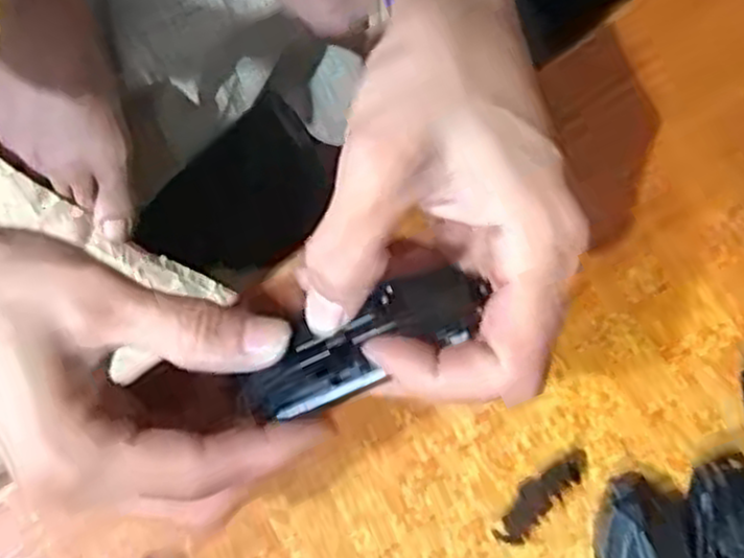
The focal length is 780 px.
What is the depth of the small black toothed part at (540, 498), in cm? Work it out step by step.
Edge pixels: (582, 450), (497, 540)
True size ≈ 4.2 cm
Apparent size = √((582 − 497)² + (540 − 450)²) = 124 px
Distance = focal length × true size / apparent size = 780 × 4.2 / 124 = 26.4 cm
